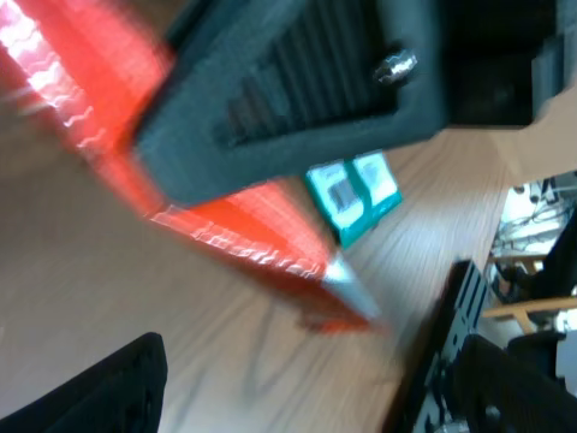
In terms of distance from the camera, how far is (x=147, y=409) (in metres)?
0.093

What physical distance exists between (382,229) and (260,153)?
16.81 inches

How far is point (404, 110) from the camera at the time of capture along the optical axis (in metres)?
0.094

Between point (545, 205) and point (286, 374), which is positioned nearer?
point (286, 374)

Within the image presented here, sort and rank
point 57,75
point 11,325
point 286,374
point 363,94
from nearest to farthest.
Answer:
point 57,75 → point 363,94 → point 11,325 → point 286,374

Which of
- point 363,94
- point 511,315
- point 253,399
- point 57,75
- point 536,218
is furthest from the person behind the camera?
point 536,218

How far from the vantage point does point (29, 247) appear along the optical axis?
0.827 feet

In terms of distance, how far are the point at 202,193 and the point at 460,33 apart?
78 mm

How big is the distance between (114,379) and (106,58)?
0.059 m

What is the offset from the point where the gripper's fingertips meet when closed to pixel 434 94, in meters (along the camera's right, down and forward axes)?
(0.033, -0.065, 0.002)

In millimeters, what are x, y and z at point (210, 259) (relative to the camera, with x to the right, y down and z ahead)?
(-64, 35, 327)

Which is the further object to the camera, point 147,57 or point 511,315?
point 511,315

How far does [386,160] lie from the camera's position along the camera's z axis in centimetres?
53.0

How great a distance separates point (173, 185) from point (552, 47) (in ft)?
0.303

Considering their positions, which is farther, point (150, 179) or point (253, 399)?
point (253, 399)

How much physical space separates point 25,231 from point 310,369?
25.2cm

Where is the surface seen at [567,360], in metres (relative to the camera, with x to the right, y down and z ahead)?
(0.236, 0.121, 0.314)

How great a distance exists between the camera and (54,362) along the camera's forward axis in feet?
0.799

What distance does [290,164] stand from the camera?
8.3cm

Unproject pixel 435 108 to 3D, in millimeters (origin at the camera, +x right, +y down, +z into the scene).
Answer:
(38, -28, 99)

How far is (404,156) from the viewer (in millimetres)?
564

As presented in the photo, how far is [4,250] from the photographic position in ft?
0.800

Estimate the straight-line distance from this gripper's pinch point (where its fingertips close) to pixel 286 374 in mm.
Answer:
269

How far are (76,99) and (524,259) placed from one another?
2.486 m

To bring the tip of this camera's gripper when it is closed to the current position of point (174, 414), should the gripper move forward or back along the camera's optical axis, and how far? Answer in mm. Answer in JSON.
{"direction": "forward", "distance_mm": 183}

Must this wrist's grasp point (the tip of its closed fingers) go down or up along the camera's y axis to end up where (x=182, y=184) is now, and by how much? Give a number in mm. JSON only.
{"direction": "up", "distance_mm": 39}

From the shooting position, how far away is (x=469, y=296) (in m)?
0.538
